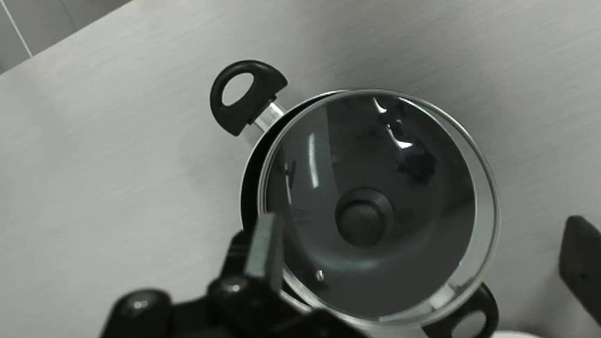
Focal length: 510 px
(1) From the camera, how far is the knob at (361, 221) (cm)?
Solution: 56.1 cm.
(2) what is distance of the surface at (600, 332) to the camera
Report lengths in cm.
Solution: 62.6 cm.
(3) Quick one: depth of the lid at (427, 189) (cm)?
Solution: 54.0 cm.
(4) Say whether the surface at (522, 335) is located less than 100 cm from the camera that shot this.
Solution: Yes.
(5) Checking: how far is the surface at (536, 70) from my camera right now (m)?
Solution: 0.576 m.
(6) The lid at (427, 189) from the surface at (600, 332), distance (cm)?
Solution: 31.8 cm.
